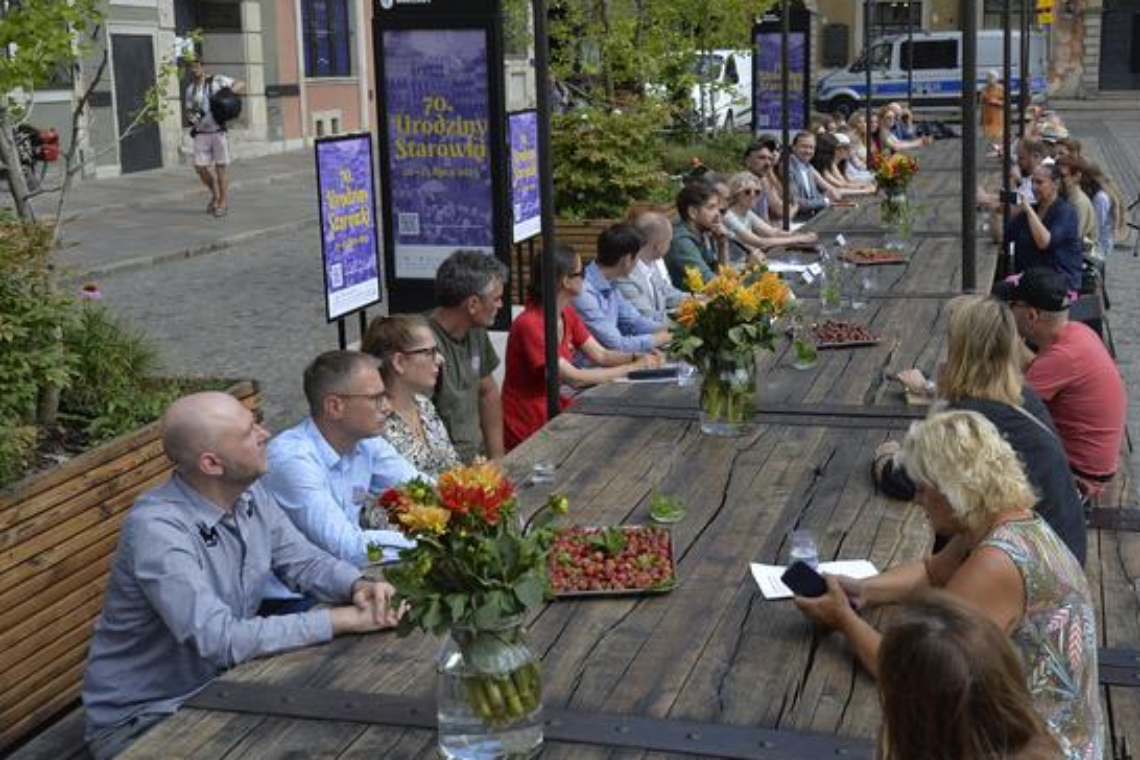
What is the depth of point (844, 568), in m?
3.641
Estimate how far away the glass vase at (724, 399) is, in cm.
494.1
